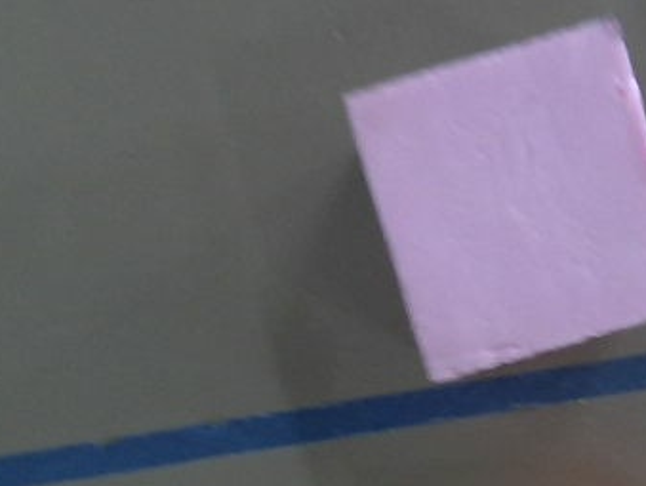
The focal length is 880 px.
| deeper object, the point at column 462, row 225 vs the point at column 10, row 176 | The point at column 10, row 176 |
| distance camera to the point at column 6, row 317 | 26 centimetres |
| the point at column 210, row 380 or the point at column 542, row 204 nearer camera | The point at column 542, row 204 |
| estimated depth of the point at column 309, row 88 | 25 centimetres |
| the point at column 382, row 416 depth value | 24 centimetres |
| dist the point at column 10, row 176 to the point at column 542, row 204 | 15 centimetres |
